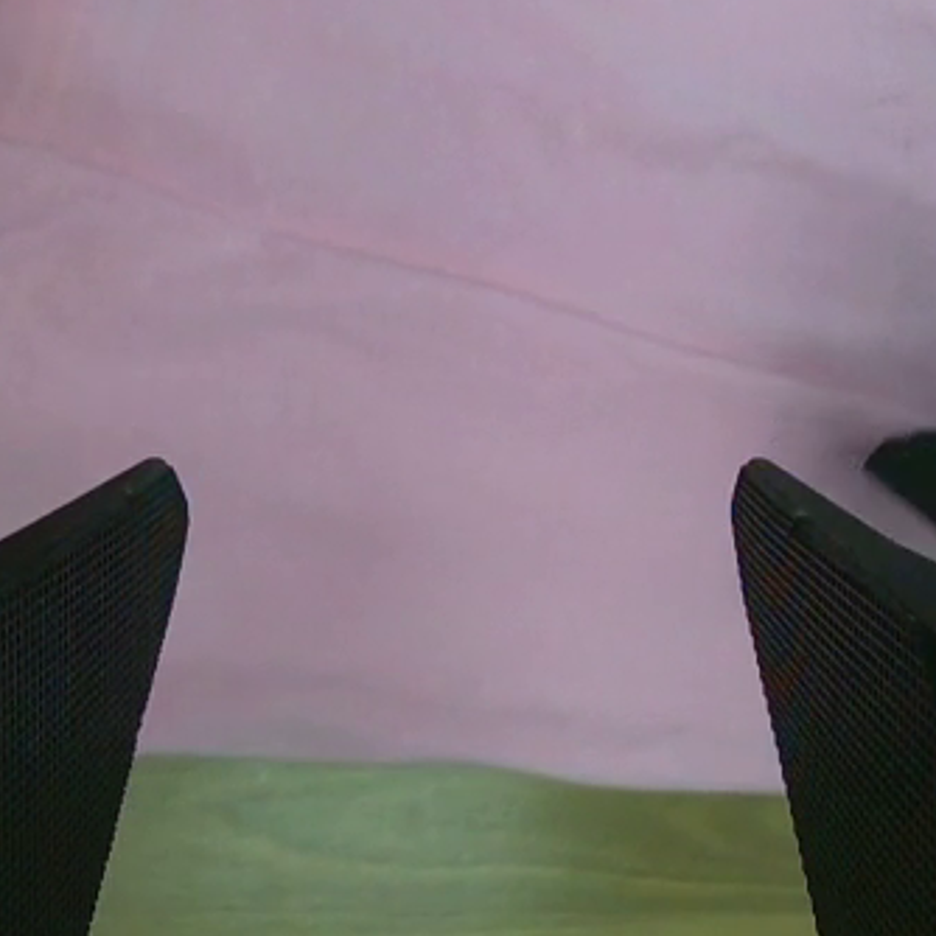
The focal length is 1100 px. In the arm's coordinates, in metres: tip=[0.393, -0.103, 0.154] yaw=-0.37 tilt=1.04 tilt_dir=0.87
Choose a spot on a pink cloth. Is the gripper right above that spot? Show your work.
Pink cloth: pixel (494, 127)
Going straight down, the gripper lands at: (203, 463)
Error right in the image ≈ 0.080 m
Error up in the image ≈ 0.093 m
Image right, in the arm's axes = (cos(yaw), sin(yaw)) = (cos(-0.37), sin(-0.37)) = (0.932, -0.362)
Image up, in the arm's axes = (-sin(yaw), cos(yaw)) = (0.362, 0.932)
Move = error right * image right + error up * image up = 0.080 * (0.932, -0.362) + 0.093 * (0.362, 0.932) = (0.108, 0.058) m
New position = tip + move = (0.393, -0.103) + (0.108, 0.058) = (0.501, -0.045) m
Length of the move = sqrt(0.108^2 + 0.058^2) = 0.123 m
Lined up (within 0.02 m)? 0.123 >= 0.02, so no
